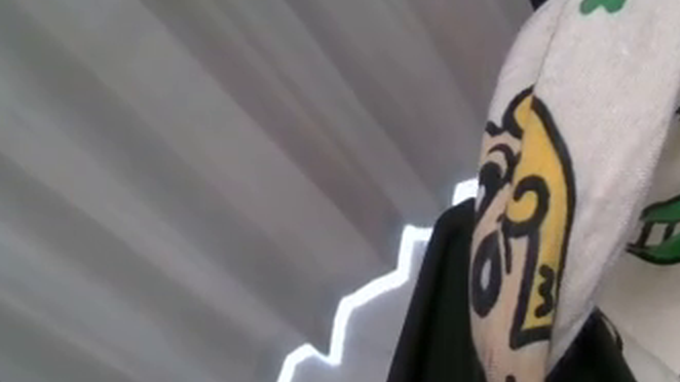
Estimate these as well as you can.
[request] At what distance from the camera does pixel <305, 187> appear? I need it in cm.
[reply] 147 cm
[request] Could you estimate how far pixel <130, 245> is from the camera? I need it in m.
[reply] 1.31 m
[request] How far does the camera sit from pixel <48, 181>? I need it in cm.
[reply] 119 cm
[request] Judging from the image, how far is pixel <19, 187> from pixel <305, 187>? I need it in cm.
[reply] 54 cm
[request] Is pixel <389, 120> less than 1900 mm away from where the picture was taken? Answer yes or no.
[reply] yes
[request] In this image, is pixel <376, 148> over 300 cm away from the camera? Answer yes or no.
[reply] no
